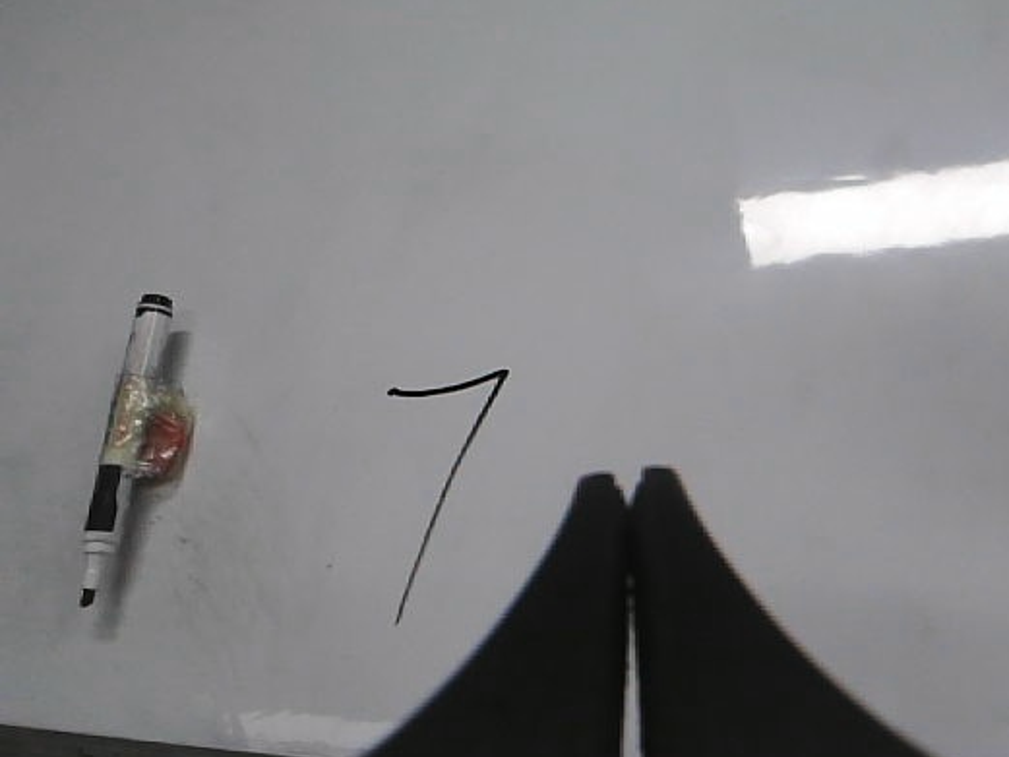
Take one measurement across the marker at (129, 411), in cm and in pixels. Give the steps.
Actual size ≈ 13.8 cm
Endpoints: (84, 607), (157, 294)
Size in the image = √((157 − 84)² + (607 − 294)²) = 321 px
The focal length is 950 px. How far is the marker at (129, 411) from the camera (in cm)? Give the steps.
Depth = focal length × actual size ÷ size in the image = 950 × 13.8 ÷ 321 = 40.8 cm
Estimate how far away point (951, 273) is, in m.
0.356
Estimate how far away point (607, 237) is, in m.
0.411
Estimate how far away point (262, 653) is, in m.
0.386
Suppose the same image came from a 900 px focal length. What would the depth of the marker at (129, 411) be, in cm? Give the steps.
Depth = focal length × actual size ÷ size in the image = 900 × 13.8 ÷ 321 = 38.7 cm
